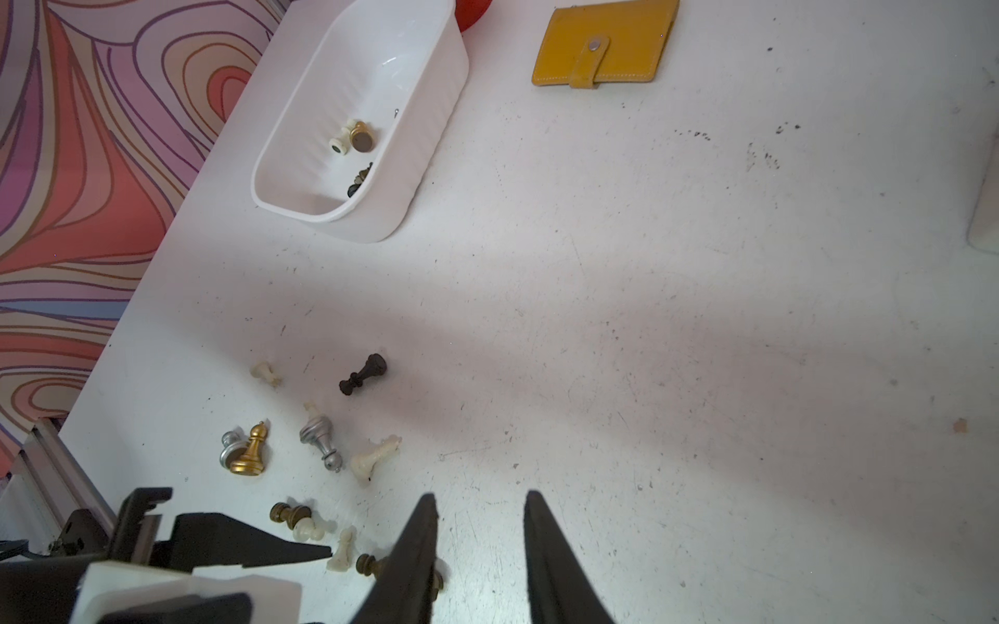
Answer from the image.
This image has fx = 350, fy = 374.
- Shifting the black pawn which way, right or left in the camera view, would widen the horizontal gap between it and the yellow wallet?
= left
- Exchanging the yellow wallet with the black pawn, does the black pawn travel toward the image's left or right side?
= right
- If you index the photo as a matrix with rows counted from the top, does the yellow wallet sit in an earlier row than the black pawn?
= yes
